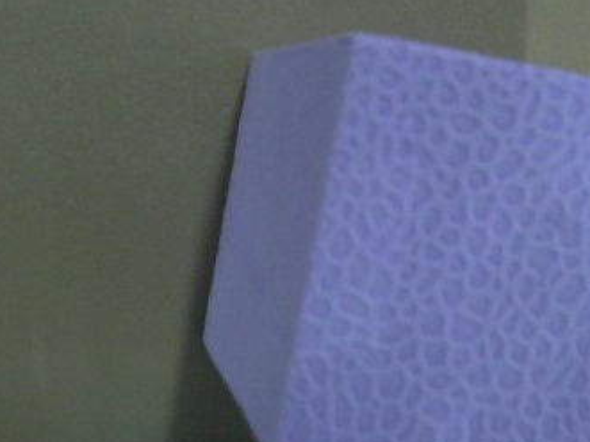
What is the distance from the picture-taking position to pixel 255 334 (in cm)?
13.2

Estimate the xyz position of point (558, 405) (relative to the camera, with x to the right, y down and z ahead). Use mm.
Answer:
(38, 27, 126)

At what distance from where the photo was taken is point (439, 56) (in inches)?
4.39

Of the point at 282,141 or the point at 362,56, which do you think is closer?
the point at 362,56

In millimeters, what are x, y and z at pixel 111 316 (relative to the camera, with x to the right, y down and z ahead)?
(-38, 20, 166)

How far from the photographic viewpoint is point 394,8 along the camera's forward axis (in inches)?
6.75

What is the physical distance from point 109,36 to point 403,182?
0.239ft

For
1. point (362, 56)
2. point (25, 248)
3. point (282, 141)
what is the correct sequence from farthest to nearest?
point (25, 248), point (282, 141), point (362, 56)

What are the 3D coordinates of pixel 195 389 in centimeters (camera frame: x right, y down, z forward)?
(-2.1, 3.6, 17.4)

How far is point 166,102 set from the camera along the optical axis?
0.162 meters

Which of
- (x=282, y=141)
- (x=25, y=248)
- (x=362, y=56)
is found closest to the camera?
(x=362, y=56)

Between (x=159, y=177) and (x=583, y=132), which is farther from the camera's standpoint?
(x=159, y=177)

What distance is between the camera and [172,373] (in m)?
0.172

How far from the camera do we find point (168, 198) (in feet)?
0.542

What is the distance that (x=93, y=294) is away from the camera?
0.540 ft

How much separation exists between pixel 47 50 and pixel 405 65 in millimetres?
76

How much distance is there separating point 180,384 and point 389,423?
6.7cm

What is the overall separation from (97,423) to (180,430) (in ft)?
0.060

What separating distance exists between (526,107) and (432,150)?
1.4cm

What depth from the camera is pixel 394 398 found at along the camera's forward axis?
0.387 ft

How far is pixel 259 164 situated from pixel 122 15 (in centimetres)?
4.1

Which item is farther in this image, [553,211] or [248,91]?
[248,91]

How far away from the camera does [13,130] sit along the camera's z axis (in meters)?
0.154
